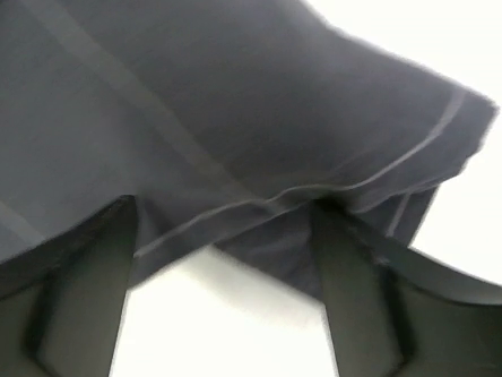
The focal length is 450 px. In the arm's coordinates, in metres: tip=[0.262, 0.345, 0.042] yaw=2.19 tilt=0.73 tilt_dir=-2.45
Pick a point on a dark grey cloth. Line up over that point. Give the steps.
Dark grey cloth: at (79, 45)
Where the gripper would land: (222, 205)
Gap right in the picture ≈ -0.044 m
Gap up in the picture ≈ 0.052 m
Picture right, in the arm's axes = (cos(yaw), sin(yaw)) = (cos(2.19), sin(2.19)) = (-0.580, 0.814)
Picture up, in the arm's axes = (-sin(yaw), cos(yaw)) = (-0.814, -0.580)
Move = gap right * picture right + gap up * picture up = -0.044 * (-0.580, 0.814) + 0.052 * (-0.814, -0.580) = (-0.017, -0.066) m
Goal = tip + move = (0.262, 0.345) + (-0.017, -0.066) = (0.245, 0.279) m
Length of the move = sqrt((-0.017)^2 + (-0.066)^2) = 0.068 m
Lined up to begin with (within 0.02 m)? 0.068 >= 0.02, so no
